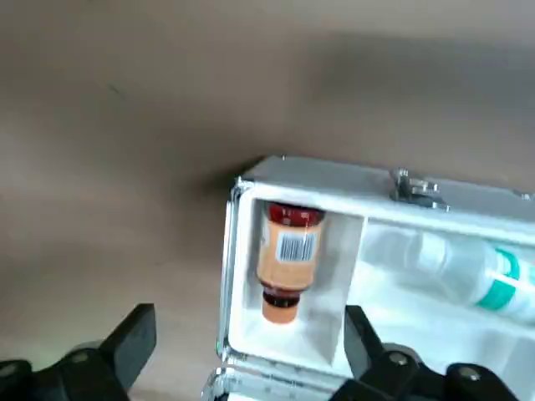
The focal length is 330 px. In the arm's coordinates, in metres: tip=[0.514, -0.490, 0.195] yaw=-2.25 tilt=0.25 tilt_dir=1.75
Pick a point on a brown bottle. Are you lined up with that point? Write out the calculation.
Brown bottle: at (284, 274)
Going straight down, the gripper lands at: (276, 244)
Gap right in the image ≈ 0.005 m
Gap up in the image ≈ -0.023 m
Image right, in the arm's axes = (cos(yaw), sin(yaw)) = (cos(-2.25), sin(-2.25)) = (-0.628, -0.778)
Image up, in the arm's axes = (-sin(yaw), cos(yaw)) = (0.778, -0.628)
Move = gap right × image right + gap up × image up = 0.005 × (-0.628, -0.778) + (-0.023) × (0.778, -0.628) = (-0.021, 0.011) m
Target = tip + move = (0.514, -0.490) + (-0.021, 0.011) = (0.493, -0.479) m
Distance to move = √((-0.021)² + 0.011²) = 0.024 m
Lined up (within 0.02 m)? 0.024 ≥ 0.02, so no
